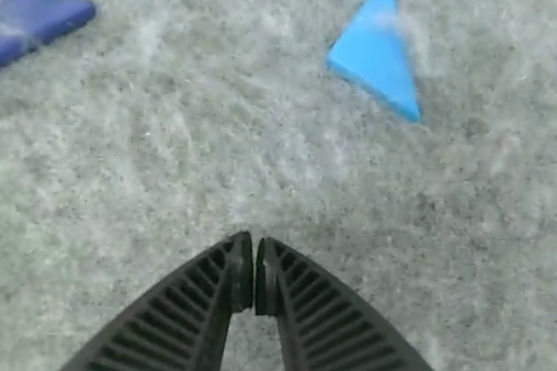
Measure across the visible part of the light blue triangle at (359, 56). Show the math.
True span ≈ 2.8 cm
Opposite edges: (327, 63), (406, 46)
Apparent span = √((406 - 327)² + (63 - 46)²) = 81 px
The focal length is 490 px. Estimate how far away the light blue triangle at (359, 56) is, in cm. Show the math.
Distance = focal length · true span / apparent span = 490 · 2.8 / 81 = 16.9 cm
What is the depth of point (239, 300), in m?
0.119
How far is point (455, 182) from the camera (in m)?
0.164
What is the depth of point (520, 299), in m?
0.163
